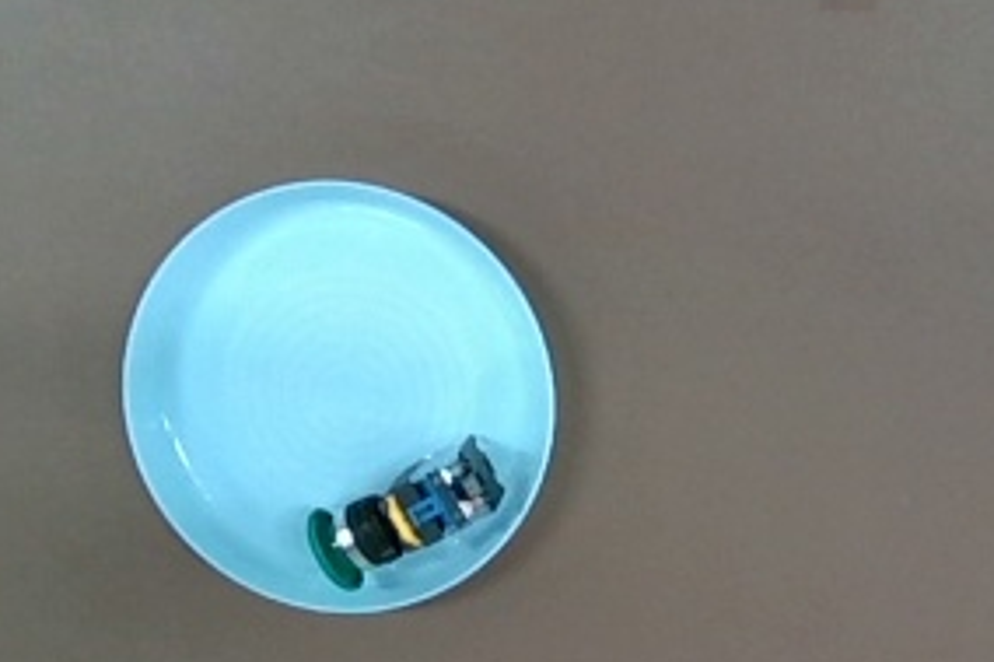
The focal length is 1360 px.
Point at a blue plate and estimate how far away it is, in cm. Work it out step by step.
Pixel: (334, 331)
Endpoints: (124, 397), (554, 397)
Size in pixels = 554 − 124 = 430 px
Actual size ≈ 18.4 cm
Distance from the camera = focal length × actual size / size in pixels = 1360 × 18.4 / 430 = 58.2 cm
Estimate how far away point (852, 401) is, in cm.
57.5
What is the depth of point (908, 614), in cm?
59.0
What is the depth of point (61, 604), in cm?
61.1
